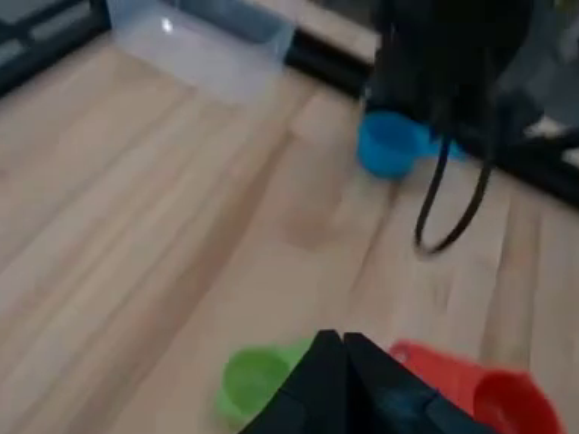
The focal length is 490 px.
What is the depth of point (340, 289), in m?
0.455
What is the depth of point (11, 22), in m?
1.837
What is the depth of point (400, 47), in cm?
41.5
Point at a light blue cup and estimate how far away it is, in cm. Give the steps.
Location: (394, 144)
Endpoints: (359, 131), (416, 159)
Size in pixels = sqrt((416 - 359)**2 + (159 - 131)**2) = 64 px
True size ~ 7.0 cm
Distance from the camera = focal length * true size / size in pixels = 490 * 7.0 / 64 = 53.6 cm
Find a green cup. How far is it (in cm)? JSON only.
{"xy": [259, 367], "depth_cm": 36.3}
